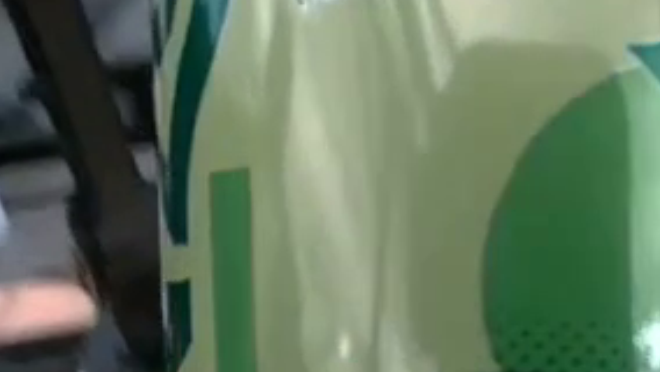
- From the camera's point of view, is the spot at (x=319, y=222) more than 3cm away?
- yes
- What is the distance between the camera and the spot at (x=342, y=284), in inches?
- around 2.4in
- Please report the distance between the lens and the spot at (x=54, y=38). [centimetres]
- around 52.8cm
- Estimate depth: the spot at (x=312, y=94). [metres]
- around 0.063m
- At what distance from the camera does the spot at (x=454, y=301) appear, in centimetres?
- around 5.8cm
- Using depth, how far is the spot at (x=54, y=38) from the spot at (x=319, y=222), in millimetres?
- around 508mm
